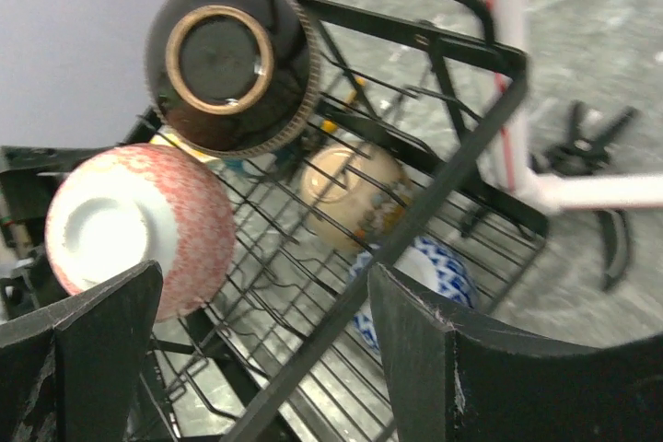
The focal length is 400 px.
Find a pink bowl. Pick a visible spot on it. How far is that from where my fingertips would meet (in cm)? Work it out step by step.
Where the fingertips would meet: pixel (264, 269), depth ≈ 14.9 cm
Pink bowl: pixel (141, 207), depth ≈ 21.1 cm
Forward = object depth - fingertip depth = 21.1 - 14.9 = 6.2 cm
Right of the fingertips ≈ -6.7 cm
Down from the fingertips ≈ -2.5 cm
Distance = sqrt(forward^2 + right^2 + down^2) = sqrt(6.2^2 + (-6.7)^2 + (-2.5)^2) = 9.5 cm
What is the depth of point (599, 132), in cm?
35.5
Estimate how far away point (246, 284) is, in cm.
49.6
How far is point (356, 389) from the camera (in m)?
0.38
